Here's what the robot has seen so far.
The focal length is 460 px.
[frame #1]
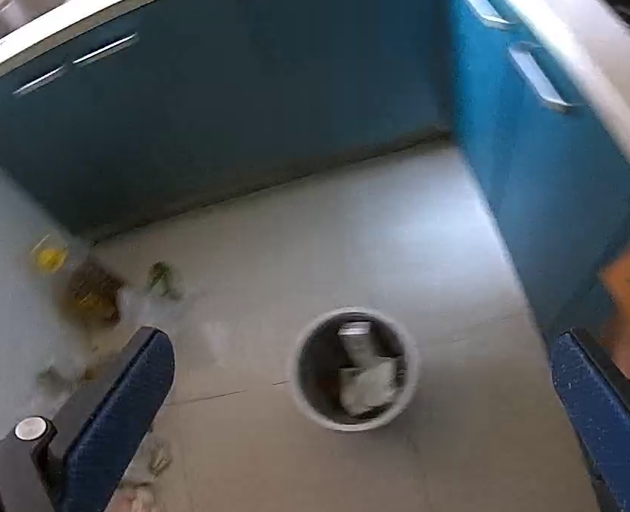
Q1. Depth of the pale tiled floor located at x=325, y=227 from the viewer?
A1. Approx. 1296 mm

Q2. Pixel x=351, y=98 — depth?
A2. Approx. 1097 mm

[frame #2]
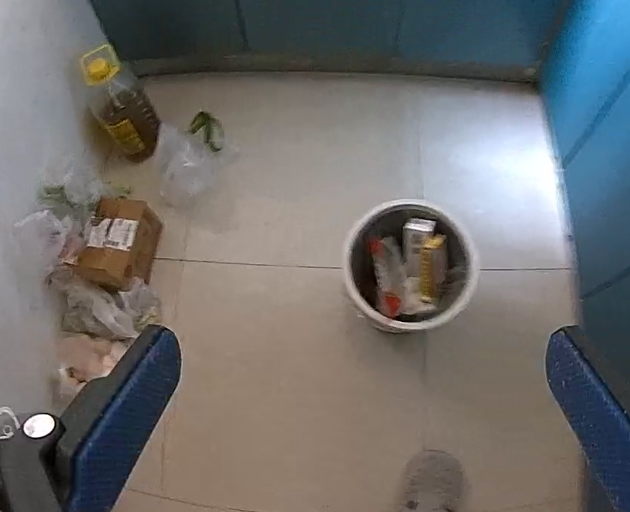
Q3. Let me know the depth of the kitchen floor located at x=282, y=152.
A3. Approx. 1198 mm

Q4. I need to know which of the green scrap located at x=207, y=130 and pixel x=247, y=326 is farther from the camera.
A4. The green scrap located at x=207, y=130

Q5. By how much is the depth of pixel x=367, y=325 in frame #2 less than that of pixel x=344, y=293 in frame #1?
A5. 169 mm

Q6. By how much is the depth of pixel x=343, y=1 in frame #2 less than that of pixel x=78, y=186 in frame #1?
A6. 232 mm

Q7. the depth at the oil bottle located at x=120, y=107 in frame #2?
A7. Approx. 1029 mm

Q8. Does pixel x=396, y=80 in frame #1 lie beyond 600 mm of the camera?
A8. Yep

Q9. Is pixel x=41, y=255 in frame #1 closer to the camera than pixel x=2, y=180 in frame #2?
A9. Nope

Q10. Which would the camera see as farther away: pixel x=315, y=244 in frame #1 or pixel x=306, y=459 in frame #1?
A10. Pixel x=315, y=244 in frame #1

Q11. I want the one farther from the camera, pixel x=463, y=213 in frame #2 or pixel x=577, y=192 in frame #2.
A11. Pixel x=463, y=213 in frame #2

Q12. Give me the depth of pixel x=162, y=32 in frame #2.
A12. Approx. 1097 mm

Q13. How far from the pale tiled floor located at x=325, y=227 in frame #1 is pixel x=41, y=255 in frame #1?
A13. Approx. 809 mm

